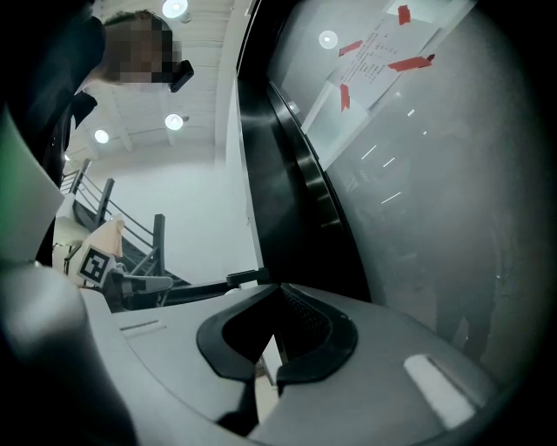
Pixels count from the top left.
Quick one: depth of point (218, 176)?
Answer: 395.5 centimetres, roughly.
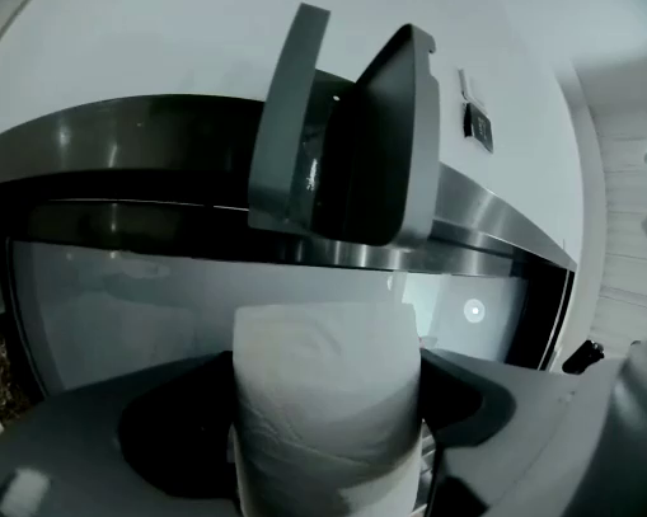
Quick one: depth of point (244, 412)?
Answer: 6.5 centimetres, roughly.
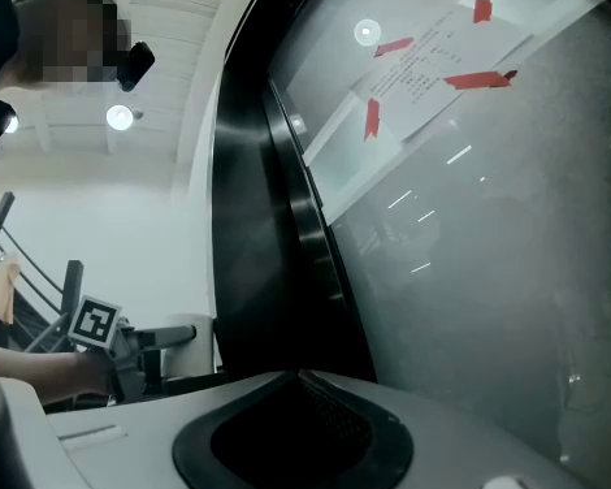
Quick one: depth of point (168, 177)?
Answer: 401.0 centimetres, roughly.
